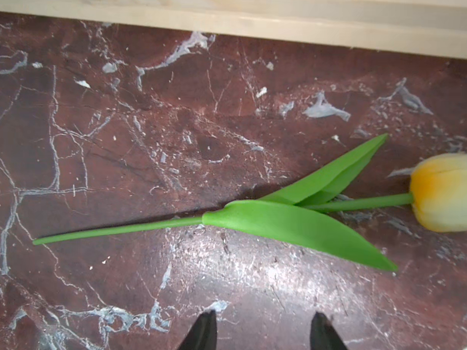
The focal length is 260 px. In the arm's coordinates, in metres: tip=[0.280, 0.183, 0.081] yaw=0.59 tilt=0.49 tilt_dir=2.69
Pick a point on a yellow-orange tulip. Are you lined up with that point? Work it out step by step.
Yellow-orange tulip: at (276, 220)
Going straight down, the gripper lands at: (290, 260)
Gap right in the image ~ -0.005 m
Gap up in the image ~ 0.026 m
Image right, in the arm's axes = (cos(yaw), sin(yaw)) = (cos(0.59), sin(0.59)) = (0.831, 0.556)
Image up, in the arm's axes = (-sin(yaw), cos(yaw)) = (-0.556, 0.831)
Move = gap right * image right + gap up * image up = -0.005 * (0.831, 0.556) + 0.026 * (-0.556, 0.831) = (-0.019, 0.019) m
New position = tip + move = (0.280, 0.183) + (-0.019, 0.019) = (0.261, 0.202) m
Length of the move = sqrt((-0.019)**2 + 0.019**2) = 0.027 m
Lined up (within 0.02 m)? 0.027 >= 0.02, so no
